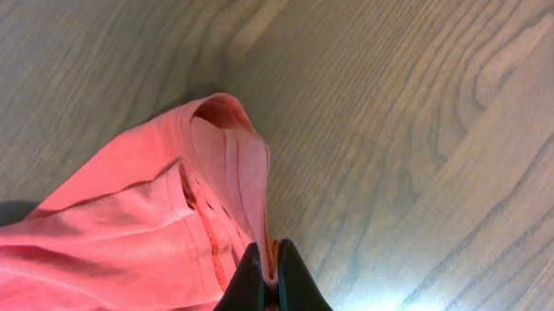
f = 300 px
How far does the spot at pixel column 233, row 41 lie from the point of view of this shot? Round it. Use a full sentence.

Seen from the camera, the spot at pixel column 233, row 41 lies at a depth of 25 cm.

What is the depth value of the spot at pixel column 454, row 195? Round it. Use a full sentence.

The estimated depth of the spot at pixel column 454, row 195 from the camera is 23 cm.

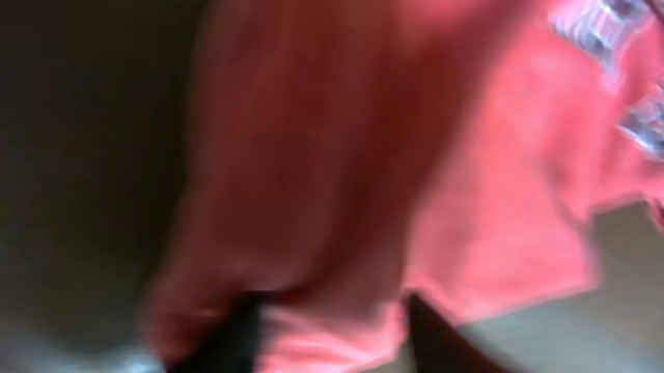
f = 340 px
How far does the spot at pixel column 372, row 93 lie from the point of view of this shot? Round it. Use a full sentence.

Seen from the camera, the spot at pixel column 372, row 93 lies at a depth of 10 cm.

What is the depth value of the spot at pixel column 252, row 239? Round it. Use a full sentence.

The estimated depth of the spot at pixel column 252, row 239 from the camera is 9 cm.

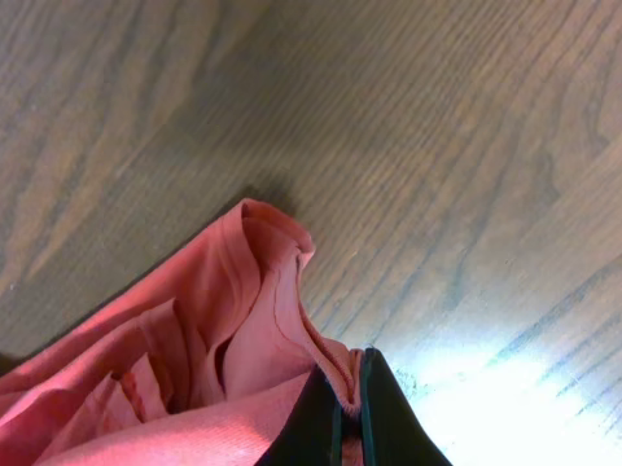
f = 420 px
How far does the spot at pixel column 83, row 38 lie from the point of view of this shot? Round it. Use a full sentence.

Seen from the camera, the spot at pixel column 83, row 38 lies at a depth of 24 cm.

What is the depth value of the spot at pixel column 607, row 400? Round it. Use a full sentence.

The estimated depth of the spot at pixel column 607, row 400 from the camera is 21 cm.

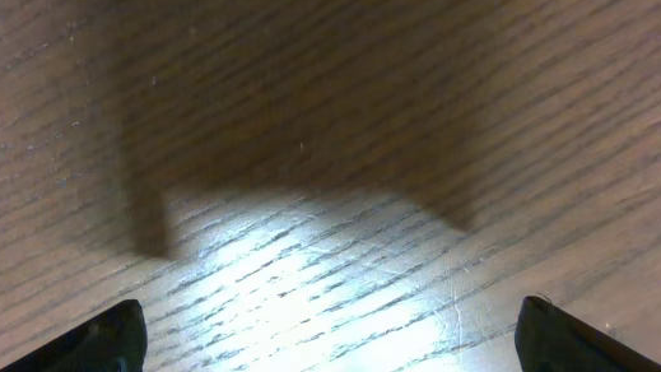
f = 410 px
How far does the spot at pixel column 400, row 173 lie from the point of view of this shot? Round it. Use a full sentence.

Seen from the camera, the spot at pixel column 400, row 173 lies at a depth of 11 cm.

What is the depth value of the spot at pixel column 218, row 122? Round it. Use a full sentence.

The estimated depth of the spot at pixel column 218, row 122 from the camera is 11 cm.

